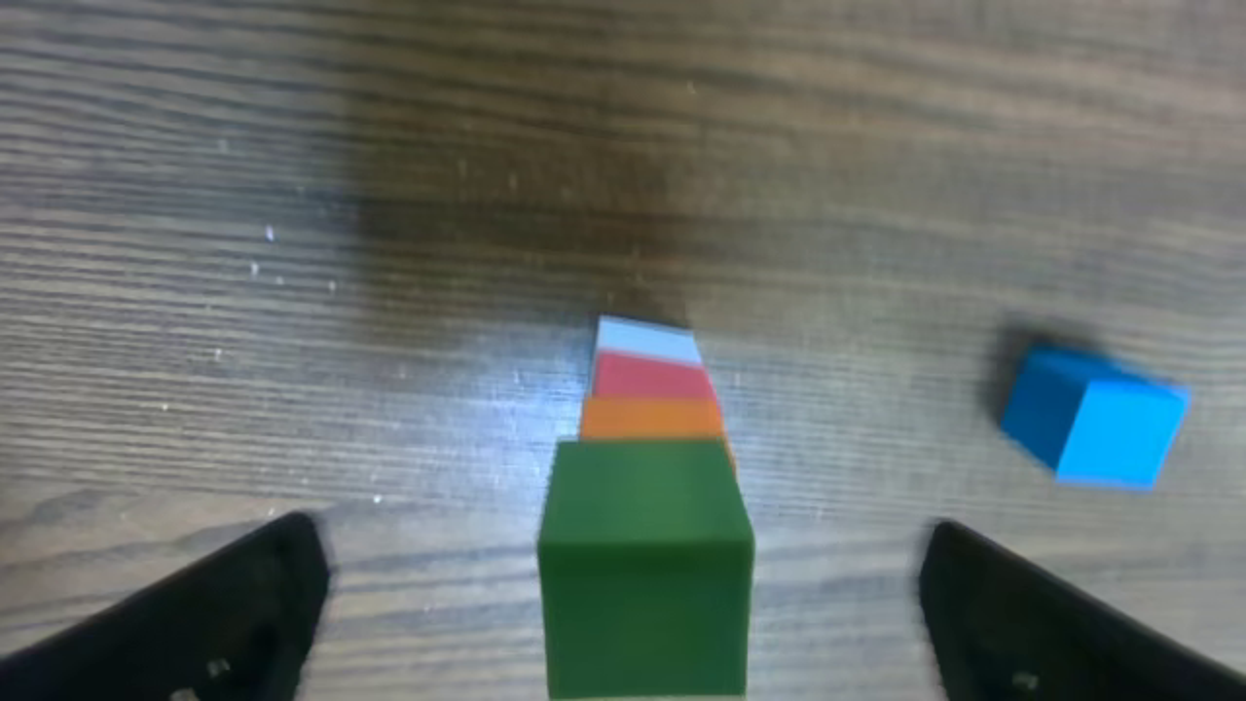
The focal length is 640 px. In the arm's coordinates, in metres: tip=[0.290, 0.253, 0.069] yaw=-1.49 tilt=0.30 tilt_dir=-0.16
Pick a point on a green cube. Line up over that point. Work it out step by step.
Green cube: pixel (659, 552)
Where the gripper would land: (625, 369)
Offset right in the image ≈ 0.005 m
Offset up in the image ≈ 0.012 m (measured in the arm's xy plane; from this camera angle, the point appears below the landing spot)
Image right, in the arm's axes = (cos(yaw), sin(yaw)) = (cos(-1.49), sin(-1.49)) = (0.081, -0.997)
Image up, in the arm's axes = (-sin(yaw), cos(yaw)) = (0.997, 0.081)
Move = offset right · image right + offset up · image up = 0.005 · (0.081, -0.997) + 0.012 · (0.997, 0.081) = (0.012, -0.004) m
Goal = tip + move = (0.290, 0.253) + (0.012, -0.004) = (0.302, 0.249) m
Length of the move = √(0.012² + (-0.004)²) = 0.013 m
Already lined up (within 0.02 m)? 0.013 < 0.02, so yes
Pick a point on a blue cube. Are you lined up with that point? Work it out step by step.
Blue cube: pixel (1093, 415)
Where the gripper would land: (625, 369)
Offset right in the image ≈ 0.116 m
Offset up in the image ≈ -0.007 m
Image right, in the arm's axes = (cos(yaw), sin(yaw)) = (cos(-1.49), sin(-1.49)) = (0.081, -0.997)
Image up, in the arm's axes = (-sin(yaw), cos(yaw)) = (0.997, 0.081)
Move = offset right · image right + offset up · image up = 0.116 · (0.081, -0.997) + (-0.007) · (0.997, 0.081) = (0.002, -0.116) m
Goal = tip + move = (0.290, 0.253) + (0.002, -0.116) = (0.292, 0.137) m
Length of the move = √(0.002² + (-0.116)²) = 0.116 m
Lined up (within 0.02 m)? 0.116 ≥ 0.02, so no
